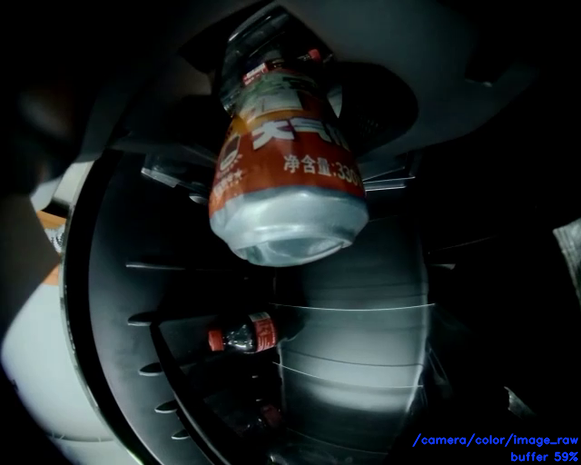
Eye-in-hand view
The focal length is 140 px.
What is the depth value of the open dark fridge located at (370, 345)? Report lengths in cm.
16.4 centimeters

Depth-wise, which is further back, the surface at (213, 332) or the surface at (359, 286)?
The surface at (359, 286)

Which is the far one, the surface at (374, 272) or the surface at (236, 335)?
The surface at (374, 272)

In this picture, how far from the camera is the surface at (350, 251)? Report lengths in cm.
21.6 centimeters

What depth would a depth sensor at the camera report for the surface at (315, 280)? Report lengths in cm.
24.2 centimeters

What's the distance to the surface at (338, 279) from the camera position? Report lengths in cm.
21.9 centimeters

